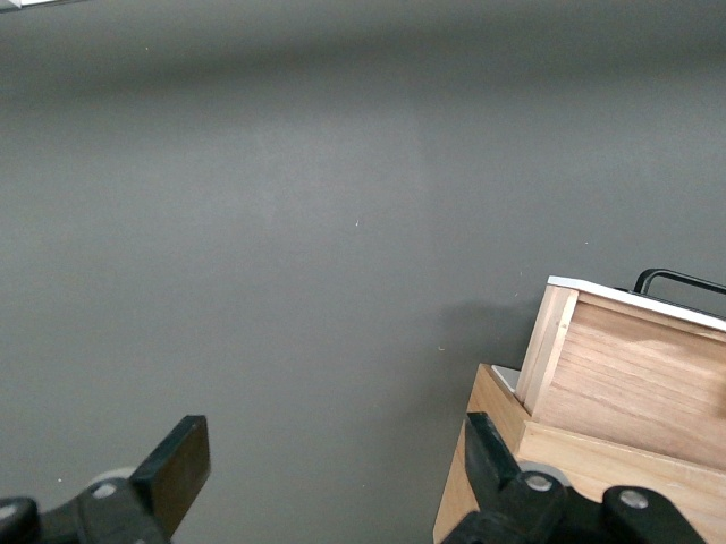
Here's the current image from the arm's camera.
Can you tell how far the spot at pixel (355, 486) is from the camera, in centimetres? About 62.8 cm.
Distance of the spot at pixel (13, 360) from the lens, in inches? About 25.2 in.
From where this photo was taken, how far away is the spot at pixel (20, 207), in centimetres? About 62.0 cm.
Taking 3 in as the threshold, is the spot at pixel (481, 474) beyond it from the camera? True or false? True.
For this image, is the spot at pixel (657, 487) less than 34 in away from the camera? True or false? True.
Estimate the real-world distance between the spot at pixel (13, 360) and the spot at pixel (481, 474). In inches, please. About 29.7 in.
